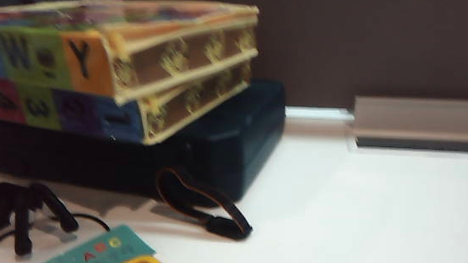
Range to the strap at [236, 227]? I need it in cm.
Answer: Looks like 40.0 cm.
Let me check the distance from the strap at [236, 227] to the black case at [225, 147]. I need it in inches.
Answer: My estimate is 3.5 in.
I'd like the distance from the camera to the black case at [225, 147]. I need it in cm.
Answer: About 41.9 cm.
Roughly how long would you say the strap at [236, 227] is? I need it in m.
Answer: around 0.120 m
